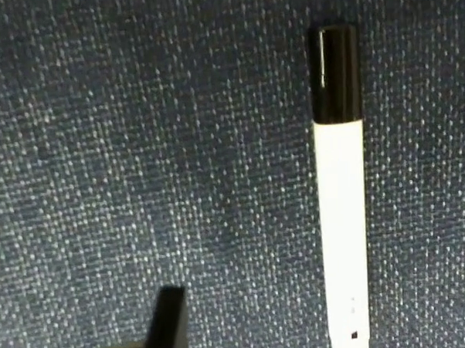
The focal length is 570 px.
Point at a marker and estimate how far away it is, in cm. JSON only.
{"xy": [334, 55], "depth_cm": 19.7}
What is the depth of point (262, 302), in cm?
24.4
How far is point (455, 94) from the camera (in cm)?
21.8
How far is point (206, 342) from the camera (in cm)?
24.9
